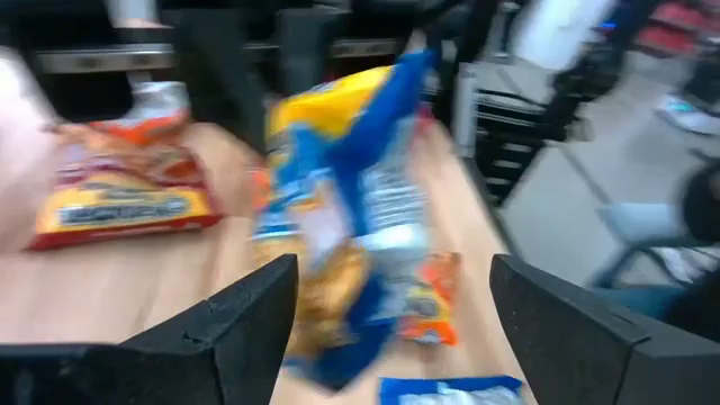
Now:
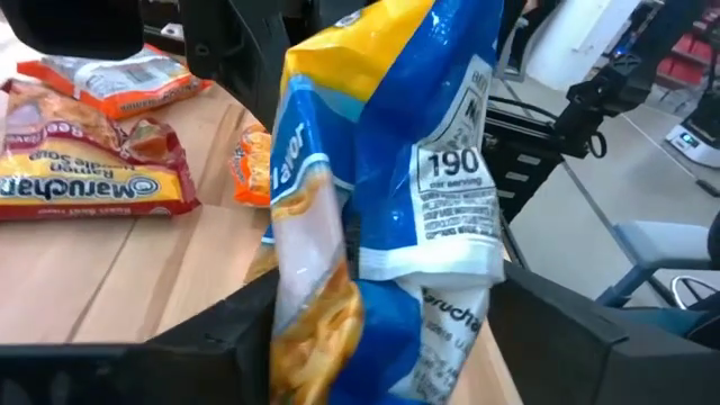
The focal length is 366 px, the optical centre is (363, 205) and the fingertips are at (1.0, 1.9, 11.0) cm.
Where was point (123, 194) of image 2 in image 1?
[161, 213]
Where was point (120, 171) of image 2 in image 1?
[156, 194]
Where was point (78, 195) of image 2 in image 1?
[124, 218]
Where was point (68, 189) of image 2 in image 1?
[115, 214]
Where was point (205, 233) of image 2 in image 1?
[231, 241]
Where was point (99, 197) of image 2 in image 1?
[141, 218]
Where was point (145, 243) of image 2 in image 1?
[182, 255]
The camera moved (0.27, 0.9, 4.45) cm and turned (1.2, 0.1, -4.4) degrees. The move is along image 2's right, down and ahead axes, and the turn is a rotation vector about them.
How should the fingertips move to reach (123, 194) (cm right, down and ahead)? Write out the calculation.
In image 1: (161, 213)
Lens distortion: small
Corrected for the turn = (161, 213) rotated by (-1.2, -0.1, 4.4) degrees = (160, 205)
Shift in x = 160 - 123 = 37 px
Pixels from centre = 160 - 363 = -203 px
Depth = (focal length * move right - pixels from centre * move ahead) / shift = (366 * 0.27 - (-203) * 4.45) / 37 = (98.82 - (-903.35)) / 37 = 1002.17 / 37 = 27.1 cm
Right of the camera: about -18.0 cm
Down from the camera: about -0.9 cm
From the fingertips = (right, down, depth) - fingertips = (-18.0, -0.9, 27.1) - (1.0, 1.9, 11.0) = (-19.0, -2.8, 16.1) cm
Is that point where the fingertips would close? no
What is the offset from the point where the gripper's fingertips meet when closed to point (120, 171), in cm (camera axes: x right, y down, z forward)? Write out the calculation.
In image 1: (156, 194)
Lens distortion: small
Corrected for the turn = (156, 194) rotated by (-1.2, -0.1, 4.4) degrees = (156, 186)
Shift in x = 156 - 120 = 36 px
Pixels from centre = 156 - 363 = -207 px
Depth = (focal length * move right - pixels from centre * move ahead) / shift = (366 * 0.27 - (-207) * 4.45) / 36 = (98.82 - (-921.15)) / 36 = 1019.97 / 36 = 28.3 cm
Right of the camera: about -19.0 cm
Down from the camera: about -2.7 cm
From the fingertips = (right, down, depth) - fingertips = (-19.0, -2.7, 28.3) - (1.0, 1.9, 11.0) = (-20.0, -4.6, 17.3) cm
Is that point where the fingertips would close? no
